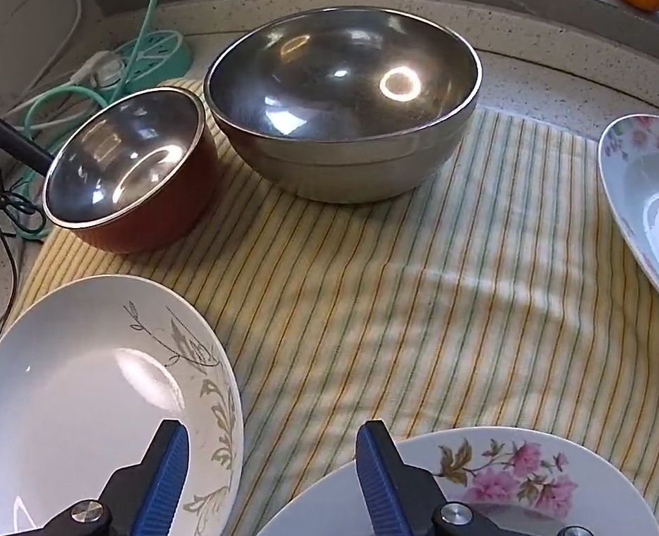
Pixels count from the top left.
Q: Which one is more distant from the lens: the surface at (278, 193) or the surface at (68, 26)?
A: the surface at (68, 26)
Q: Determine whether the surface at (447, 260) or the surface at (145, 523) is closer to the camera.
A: the surface at (145, 523)
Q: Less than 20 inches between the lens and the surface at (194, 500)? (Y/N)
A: Y
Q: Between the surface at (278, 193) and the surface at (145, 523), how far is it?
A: roughly 8.4 inches
